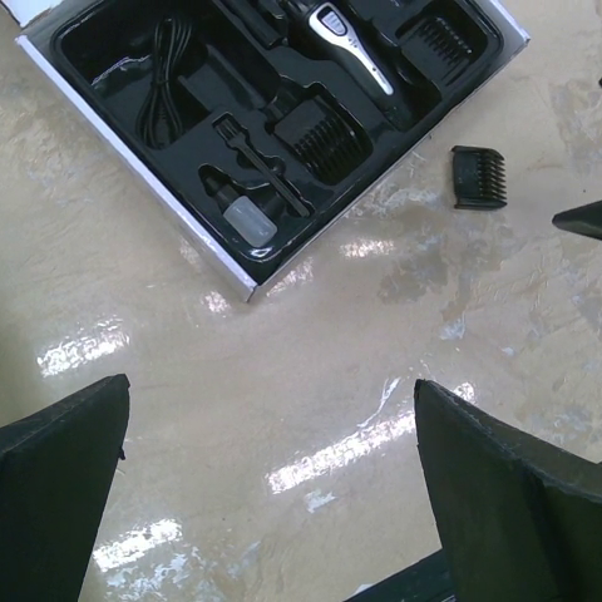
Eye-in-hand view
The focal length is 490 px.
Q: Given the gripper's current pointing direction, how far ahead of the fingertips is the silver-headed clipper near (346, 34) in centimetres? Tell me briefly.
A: Around 27.9 centimetres to go.
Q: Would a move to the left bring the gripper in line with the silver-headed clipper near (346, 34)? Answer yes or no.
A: No
